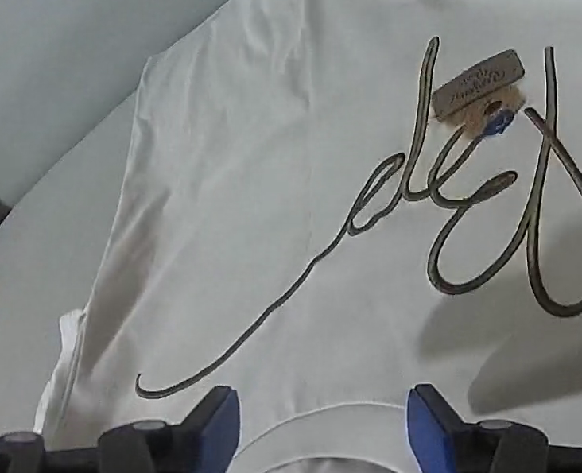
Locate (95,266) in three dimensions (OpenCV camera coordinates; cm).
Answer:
(-16.2, 2.4, 46.7)

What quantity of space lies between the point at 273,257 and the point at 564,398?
0.166m

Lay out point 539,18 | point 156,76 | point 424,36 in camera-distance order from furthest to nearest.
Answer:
point 156,76 > point 424,36 > point 539,18

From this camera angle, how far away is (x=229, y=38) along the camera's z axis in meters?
0.488

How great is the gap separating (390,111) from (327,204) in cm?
5.9

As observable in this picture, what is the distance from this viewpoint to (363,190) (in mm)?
276

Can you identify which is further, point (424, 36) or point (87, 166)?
point (87, 166)

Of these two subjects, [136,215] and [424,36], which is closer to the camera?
[424,36]

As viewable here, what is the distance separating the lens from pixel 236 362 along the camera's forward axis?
272 mm

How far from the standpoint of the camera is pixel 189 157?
43.5 centimetres

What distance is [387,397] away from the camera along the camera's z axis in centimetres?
20.5

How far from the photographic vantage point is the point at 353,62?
1.127ft

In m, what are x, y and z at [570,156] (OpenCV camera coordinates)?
(0.105, -0.031, 0.204)

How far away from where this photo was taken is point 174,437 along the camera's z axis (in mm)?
100

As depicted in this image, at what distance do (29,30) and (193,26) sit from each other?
0.224m

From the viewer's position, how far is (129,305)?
38.1cm

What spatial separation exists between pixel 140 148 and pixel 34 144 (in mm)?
319

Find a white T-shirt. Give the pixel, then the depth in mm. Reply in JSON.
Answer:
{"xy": [475, 92], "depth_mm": 258}
